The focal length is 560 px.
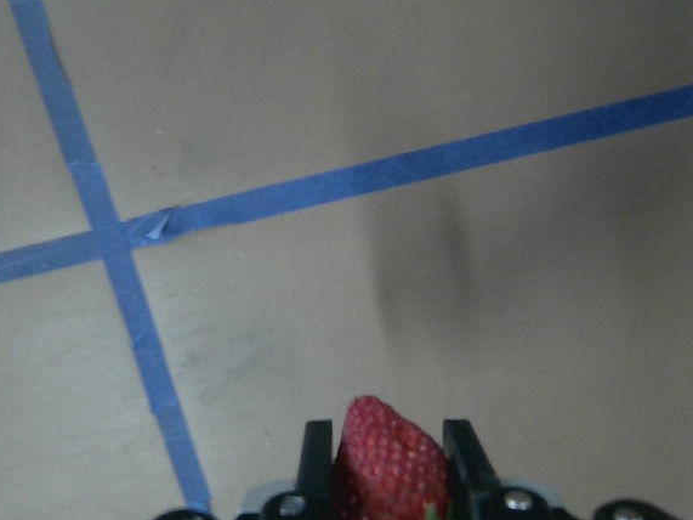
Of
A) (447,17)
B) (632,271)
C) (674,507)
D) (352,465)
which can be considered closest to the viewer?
(352,465)

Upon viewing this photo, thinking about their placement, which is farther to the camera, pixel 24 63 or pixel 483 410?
pixel 483 410

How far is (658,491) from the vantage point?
0.213m

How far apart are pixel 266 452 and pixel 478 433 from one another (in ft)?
0.253

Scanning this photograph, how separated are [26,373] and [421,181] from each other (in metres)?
0.151

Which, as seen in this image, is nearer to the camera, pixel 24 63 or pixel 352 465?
pixel 352 465

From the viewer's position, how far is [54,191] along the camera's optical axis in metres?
0.181

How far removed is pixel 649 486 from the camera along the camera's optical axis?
21.2 cm

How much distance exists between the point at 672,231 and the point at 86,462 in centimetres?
22.0

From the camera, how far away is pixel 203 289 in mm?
190

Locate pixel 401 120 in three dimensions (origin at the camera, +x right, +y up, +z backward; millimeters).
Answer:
(17, 44, -178)

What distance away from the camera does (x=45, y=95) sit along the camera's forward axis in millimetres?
174

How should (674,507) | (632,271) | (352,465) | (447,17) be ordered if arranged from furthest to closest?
(674,507), (632,271), (447,17), (352,465)

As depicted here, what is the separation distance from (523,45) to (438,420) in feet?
0.425

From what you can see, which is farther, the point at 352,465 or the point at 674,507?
the point at 674,507

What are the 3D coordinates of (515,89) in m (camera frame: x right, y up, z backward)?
(0.053, 0.054, -0.177)

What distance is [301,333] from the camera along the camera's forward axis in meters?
0.195

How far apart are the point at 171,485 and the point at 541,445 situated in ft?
0.447

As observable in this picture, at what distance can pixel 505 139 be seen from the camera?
181 millimetres

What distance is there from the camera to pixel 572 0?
0.561 feet

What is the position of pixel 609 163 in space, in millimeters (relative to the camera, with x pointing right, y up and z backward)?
(86, 31, -183)

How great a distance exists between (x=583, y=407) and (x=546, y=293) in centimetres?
4.6

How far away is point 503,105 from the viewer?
0.584 ft
